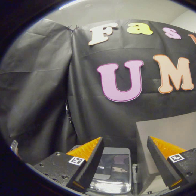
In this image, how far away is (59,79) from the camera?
1.302 feet

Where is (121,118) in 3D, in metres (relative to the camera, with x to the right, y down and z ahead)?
(0.087, 0.089, 0.322)

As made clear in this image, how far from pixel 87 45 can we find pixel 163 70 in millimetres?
381

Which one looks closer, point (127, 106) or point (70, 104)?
point (127, 106)

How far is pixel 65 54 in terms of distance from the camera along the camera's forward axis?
0.40 metres

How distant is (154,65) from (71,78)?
14.28 inches

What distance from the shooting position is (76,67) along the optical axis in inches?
15.57

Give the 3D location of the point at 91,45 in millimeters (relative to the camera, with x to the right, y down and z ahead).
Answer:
(-59, -294, 371)

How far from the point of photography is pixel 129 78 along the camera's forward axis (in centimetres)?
31.6

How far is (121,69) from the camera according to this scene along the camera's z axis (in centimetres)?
32.4

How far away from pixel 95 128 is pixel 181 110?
370 mm

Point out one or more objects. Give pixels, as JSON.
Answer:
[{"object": "small pale post", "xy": [134, 171]}, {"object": "black cloth wall", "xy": [39, 90]}]

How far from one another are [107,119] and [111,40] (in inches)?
15.91

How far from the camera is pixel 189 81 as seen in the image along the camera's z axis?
211 mm

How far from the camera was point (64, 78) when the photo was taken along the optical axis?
0.41 metres

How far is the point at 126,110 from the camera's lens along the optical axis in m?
0.32

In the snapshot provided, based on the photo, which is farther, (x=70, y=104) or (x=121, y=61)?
(x=70, y=104)
